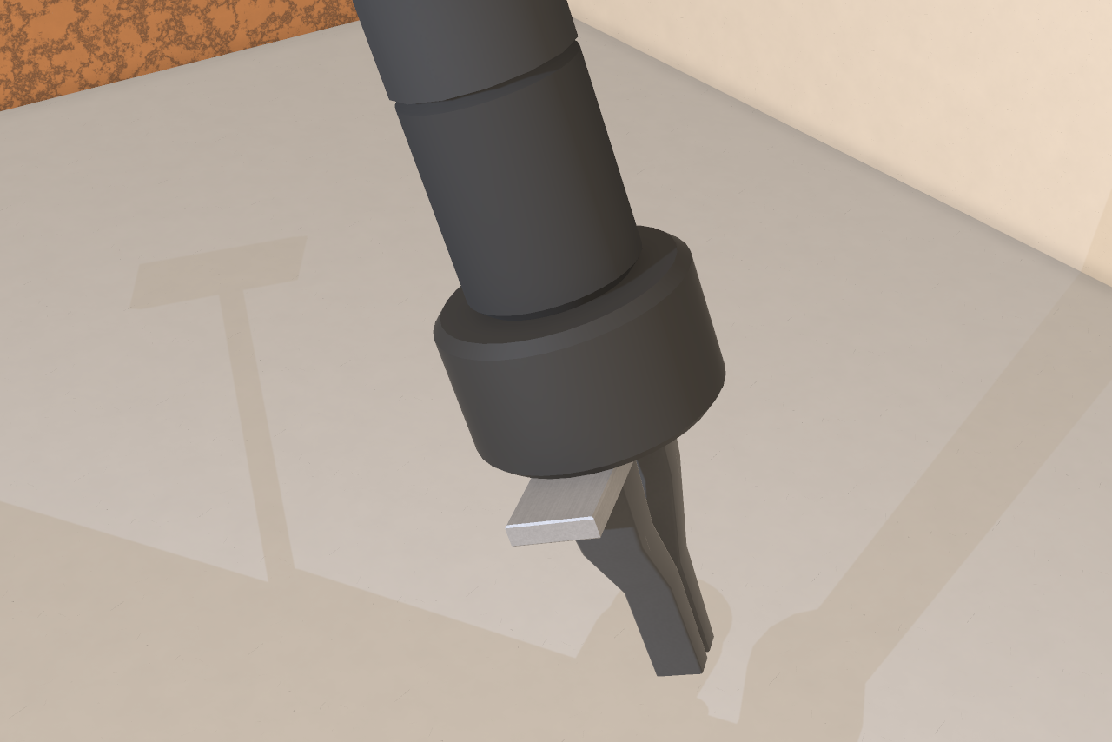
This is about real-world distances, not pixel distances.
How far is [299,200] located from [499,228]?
312.2 cm

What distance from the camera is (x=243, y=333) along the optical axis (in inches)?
117.19

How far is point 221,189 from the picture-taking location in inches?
135.76

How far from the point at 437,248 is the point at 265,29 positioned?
3.825ft

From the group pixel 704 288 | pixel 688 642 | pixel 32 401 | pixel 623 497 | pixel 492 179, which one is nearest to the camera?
pixel 492 179

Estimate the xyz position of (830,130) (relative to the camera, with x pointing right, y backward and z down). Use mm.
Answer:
(630, -3655, -551)

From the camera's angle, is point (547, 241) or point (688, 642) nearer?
point (547, 241)

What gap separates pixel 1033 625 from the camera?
2352 mm

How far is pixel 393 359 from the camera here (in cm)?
291.2

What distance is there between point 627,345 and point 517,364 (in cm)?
2.5

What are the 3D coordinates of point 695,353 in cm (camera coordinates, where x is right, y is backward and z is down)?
(3.3, -37.5, -0.4)

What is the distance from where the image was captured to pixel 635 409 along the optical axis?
367 millimetres

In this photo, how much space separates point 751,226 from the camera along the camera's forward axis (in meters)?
3.350

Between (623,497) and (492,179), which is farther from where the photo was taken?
(623,497)

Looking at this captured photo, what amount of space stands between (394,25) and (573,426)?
0.322 ft

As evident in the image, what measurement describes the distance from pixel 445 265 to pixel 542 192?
9.369 ft

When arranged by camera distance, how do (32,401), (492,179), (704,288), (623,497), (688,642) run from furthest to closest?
1. (704,288)
2. (32,401)
3. (688,642)
4. (623,497)
5. (492,179)

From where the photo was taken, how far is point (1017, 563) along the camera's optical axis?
2467 mm

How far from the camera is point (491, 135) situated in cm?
34.7

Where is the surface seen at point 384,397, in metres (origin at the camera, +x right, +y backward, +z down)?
(-0.303, -2.811, 0.047)

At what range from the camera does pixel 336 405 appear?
2789mm

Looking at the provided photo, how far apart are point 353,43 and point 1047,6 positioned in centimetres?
181.9

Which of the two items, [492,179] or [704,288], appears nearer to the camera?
[492,179]
